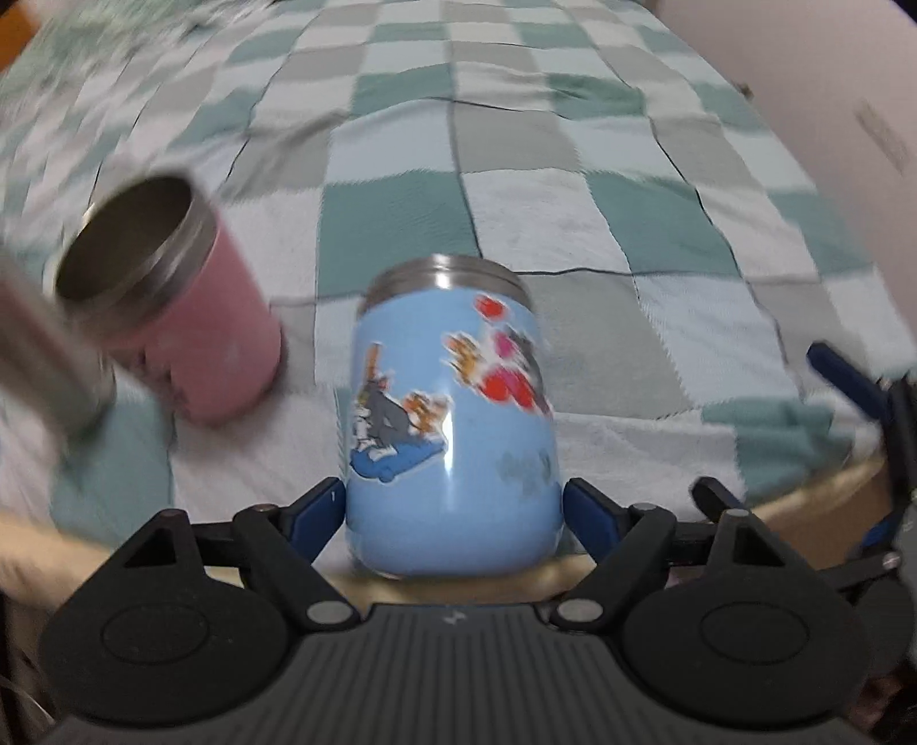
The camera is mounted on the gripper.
What is the Euclidean distance between the blue cartoon-sticker cup at (453, 424) and the pink tumbler at (189, 327) (centimeters)? Round it. Answer in JSON.
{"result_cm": 10}
gripper aperture needed for the blue cartoon-sticker cup at (453, 424) (centimeters)? Round it. Answer in JSON.
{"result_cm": 7}
